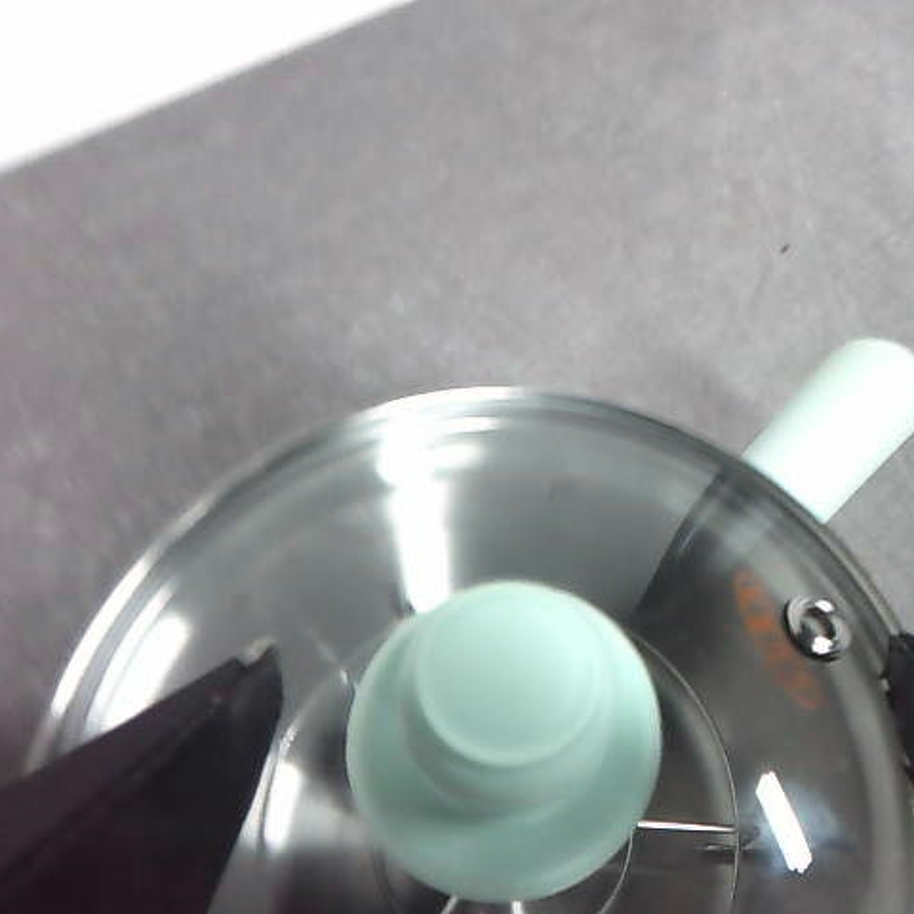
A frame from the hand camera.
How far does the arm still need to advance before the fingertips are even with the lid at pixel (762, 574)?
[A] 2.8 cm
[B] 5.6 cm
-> B
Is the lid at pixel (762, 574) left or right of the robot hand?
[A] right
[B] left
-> A
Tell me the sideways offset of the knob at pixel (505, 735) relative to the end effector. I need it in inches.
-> left 0.5 in
